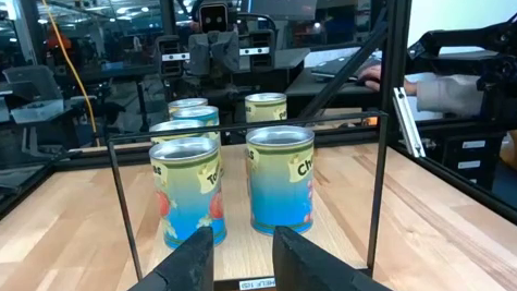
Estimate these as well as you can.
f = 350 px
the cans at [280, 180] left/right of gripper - right
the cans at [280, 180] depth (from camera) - 0.341 m
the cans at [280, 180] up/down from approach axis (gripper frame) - down by 0.063 m
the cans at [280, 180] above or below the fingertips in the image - above
